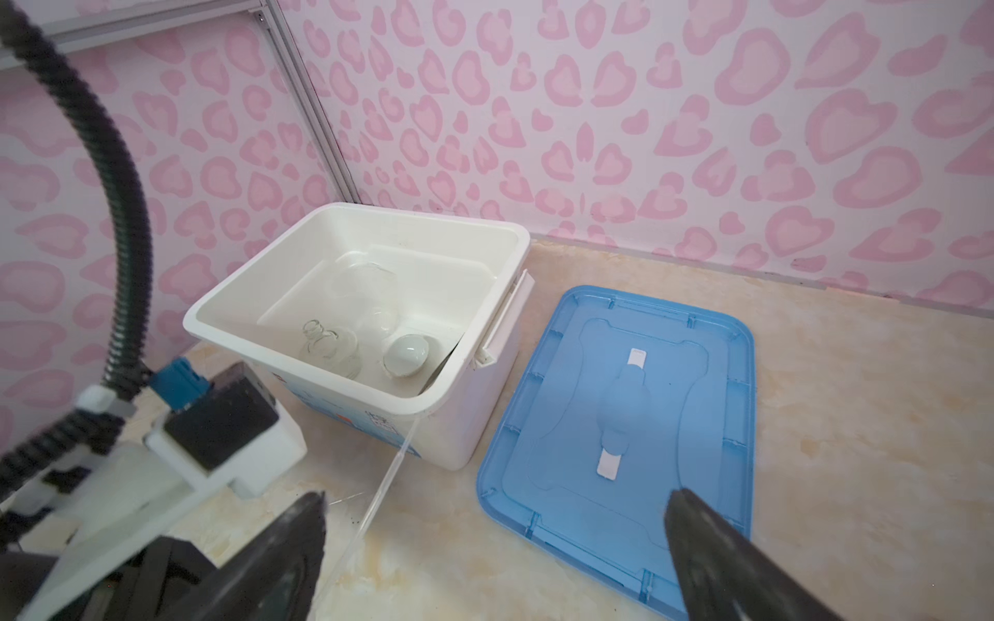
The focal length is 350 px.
Where should a robot be, left or right of the blue lid, to pull it away from the side edge of the picture it's nearest?
A: left
B: right
A
If the robot turned its wrist camera as little as possible so that the blue lid ended up dead centre, would it turn left or right?
A: left
B: right
B
